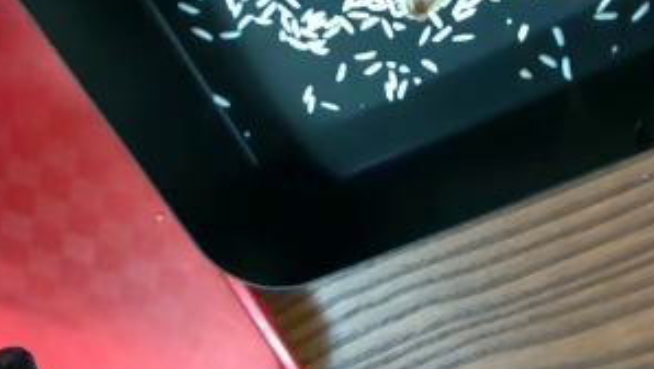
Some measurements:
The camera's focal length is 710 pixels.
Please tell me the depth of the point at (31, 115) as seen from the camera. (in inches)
9.9 inches
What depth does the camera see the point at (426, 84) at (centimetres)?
21.9 centimetres
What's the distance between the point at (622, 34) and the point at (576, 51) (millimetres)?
14 millimetres
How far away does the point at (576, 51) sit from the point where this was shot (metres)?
0.205 metres
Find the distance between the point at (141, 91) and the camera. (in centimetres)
21.7 centimetres
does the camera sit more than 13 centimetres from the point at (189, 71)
yes
